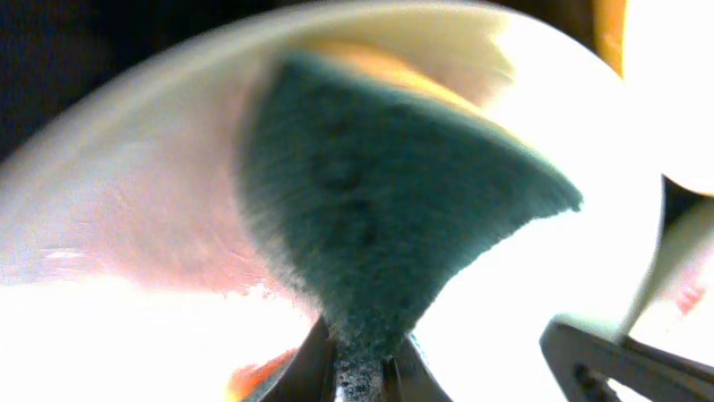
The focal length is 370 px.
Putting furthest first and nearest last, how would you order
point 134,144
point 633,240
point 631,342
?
point 633,240 > point 631,342 > point 134,144

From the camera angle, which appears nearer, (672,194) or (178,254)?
(178,254)

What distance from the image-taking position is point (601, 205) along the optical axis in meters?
0.14

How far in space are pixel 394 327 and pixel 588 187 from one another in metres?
0.10

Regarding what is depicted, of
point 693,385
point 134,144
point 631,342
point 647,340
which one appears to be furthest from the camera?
point 647,340

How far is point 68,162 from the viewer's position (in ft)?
0.27

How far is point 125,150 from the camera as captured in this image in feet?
0.28

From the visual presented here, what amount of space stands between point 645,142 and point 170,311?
0.17 m

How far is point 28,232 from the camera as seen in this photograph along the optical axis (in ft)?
0.28

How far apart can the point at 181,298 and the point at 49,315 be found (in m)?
0.03

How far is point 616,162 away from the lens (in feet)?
0.44

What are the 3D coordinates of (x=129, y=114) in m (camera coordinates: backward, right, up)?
(-0.082, -0.051, 0.019)

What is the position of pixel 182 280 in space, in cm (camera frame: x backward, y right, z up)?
(-9.8, -4.7, -2.1)

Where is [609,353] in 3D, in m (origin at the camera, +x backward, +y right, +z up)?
(-0.127, 0.089, -0.054)

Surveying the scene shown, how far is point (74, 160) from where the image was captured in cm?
8.2

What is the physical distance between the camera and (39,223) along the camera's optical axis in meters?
0.08

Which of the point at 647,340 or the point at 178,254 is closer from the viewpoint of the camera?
the point at 178,254

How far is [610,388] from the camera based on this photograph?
0.441 ft

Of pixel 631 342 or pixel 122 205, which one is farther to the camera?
pixel 631 342

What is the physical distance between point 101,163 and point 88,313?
0.04m

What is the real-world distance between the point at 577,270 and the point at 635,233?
3.4cm

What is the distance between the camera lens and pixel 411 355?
6.9cm

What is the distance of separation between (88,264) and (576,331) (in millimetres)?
161
